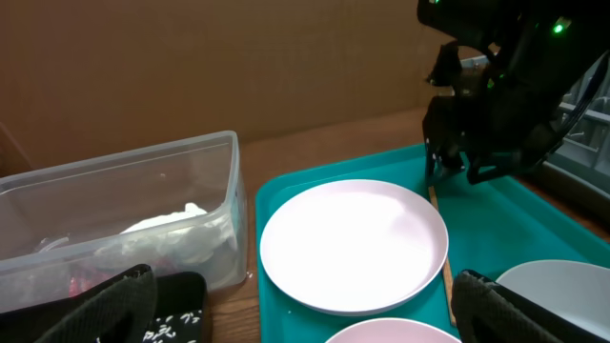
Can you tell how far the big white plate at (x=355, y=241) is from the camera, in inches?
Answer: 13.0 in
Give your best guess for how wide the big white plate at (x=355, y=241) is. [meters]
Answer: 0.180 m
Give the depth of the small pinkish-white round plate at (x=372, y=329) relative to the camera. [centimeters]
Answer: 20.1 cm
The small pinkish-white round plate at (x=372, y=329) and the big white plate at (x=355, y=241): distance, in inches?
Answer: 5.2 in
